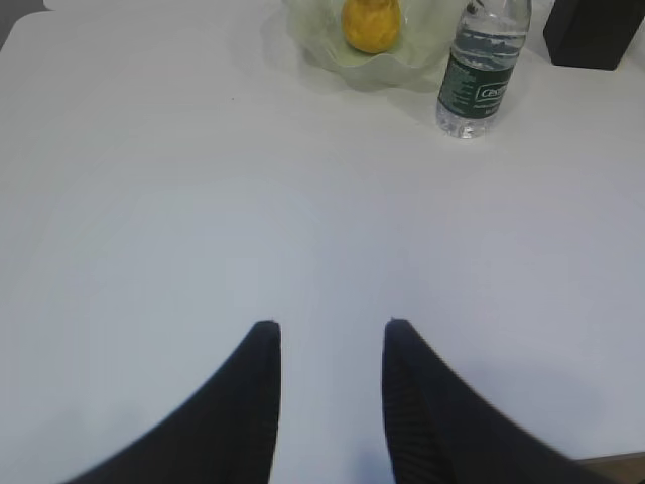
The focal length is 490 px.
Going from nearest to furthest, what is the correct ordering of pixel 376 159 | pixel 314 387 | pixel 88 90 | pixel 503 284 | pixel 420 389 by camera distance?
pixel 420 389 < pixel 314 387 < pixel 503 284 < pixel 376 159 < pixel 88 90

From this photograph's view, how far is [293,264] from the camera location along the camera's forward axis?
15.63 inches

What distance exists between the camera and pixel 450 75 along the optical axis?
1.511 ft

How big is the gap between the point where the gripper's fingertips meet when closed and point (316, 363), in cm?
23.5

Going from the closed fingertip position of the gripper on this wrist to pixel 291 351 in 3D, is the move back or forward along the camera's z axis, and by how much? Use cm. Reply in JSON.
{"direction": "forward", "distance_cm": 23.1}

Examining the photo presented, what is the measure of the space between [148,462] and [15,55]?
0.637 metres

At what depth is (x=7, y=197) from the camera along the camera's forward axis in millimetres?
435

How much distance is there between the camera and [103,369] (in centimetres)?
34.1

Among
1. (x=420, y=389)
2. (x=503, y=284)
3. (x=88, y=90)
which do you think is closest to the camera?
(x=420, y=389)

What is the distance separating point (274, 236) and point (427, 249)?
5.03 inches

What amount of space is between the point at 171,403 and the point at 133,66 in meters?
0.393

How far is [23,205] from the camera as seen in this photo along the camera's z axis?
1.409 feet

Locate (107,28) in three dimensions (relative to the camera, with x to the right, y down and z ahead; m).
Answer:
(-0.260, -0.239, 0.605)

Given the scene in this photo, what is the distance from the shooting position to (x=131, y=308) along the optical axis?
37.0 centimetres

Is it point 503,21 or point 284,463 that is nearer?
point 284,463

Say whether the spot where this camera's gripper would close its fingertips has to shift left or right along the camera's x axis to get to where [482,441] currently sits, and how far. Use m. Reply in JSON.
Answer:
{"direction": "right", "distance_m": 0.020}

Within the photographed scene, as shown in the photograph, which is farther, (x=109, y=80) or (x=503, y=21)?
(x=109, y=80)

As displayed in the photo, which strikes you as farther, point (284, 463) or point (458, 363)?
point (458, 363)

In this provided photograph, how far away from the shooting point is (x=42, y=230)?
41.3 centimetres

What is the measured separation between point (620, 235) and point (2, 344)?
49.1 cm

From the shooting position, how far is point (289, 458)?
0.309 meters

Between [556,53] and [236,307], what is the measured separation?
0.472 m

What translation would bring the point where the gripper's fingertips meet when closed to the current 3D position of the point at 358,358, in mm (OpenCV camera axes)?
(23, 61, 229)

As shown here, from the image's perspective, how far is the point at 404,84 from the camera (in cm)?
54.9

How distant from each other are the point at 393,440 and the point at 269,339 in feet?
0.113

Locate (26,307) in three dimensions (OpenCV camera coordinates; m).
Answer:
(-0.219, 0.059, 0.370)

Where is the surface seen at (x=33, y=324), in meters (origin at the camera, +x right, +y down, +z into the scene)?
(-0.208, 0.070, 0.361)
